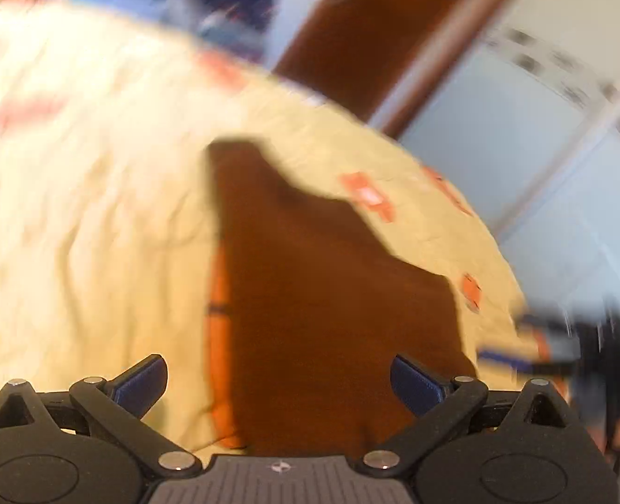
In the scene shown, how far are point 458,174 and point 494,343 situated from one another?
3.304 ft

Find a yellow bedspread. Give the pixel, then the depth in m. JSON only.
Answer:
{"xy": [66, 224], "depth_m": 0.181}

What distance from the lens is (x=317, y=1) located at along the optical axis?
1945 millimetres

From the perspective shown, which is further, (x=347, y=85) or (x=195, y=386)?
(x=347, y=85)

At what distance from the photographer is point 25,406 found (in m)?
0.06

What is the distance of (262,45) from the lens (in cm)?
187.0

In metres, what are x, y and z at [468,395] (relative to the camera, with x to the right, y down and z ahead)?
(0.045, 0.039, 0.084)

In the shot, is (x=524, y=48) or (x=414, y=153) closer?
(x=524, y=48)

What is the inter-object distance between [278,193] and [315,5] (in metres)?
2.33

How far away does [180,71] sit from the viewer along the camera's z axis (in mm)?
431

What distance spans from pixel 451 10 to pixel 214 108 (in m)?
2.71

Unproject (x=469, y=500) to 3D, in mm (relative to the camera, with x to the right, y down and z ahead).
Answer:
(29, 42, 44)

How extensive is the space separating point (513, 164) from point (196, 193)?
3.752 ft

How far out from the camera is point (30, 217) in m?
0.17

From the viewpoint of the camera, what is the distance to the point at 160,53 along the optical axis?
0.44m

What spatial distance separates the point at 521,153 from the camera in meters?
1.02

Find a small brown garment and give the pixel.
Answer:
[331, 300]

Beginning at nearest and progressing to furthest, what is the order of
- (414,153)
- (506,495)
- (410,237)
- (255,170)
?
(506,495) < (255,170) < (410,237) < (414,153)

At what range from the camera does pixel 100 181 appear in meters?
0.22
